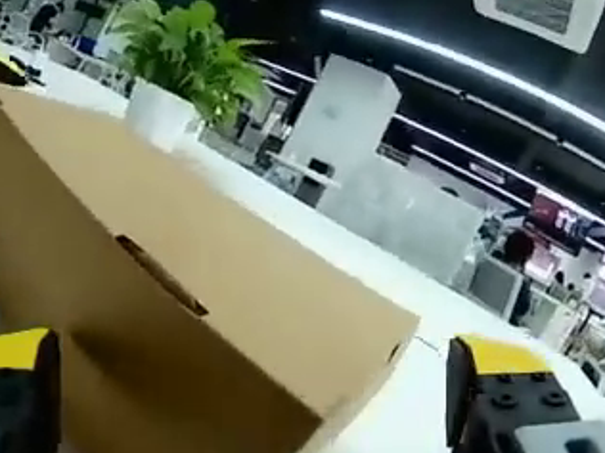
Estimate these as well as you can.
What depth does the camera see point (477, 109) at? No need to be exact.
4.9 m
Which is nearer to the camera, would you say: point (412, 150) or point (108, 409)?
point (108, 409)
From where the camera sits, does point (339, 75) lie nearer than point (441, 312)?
no
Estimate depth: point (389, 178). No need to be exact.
1.3 m
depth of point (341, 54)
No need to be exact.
5.0 m
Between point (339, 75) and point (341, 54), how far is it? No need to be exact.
0.4 m
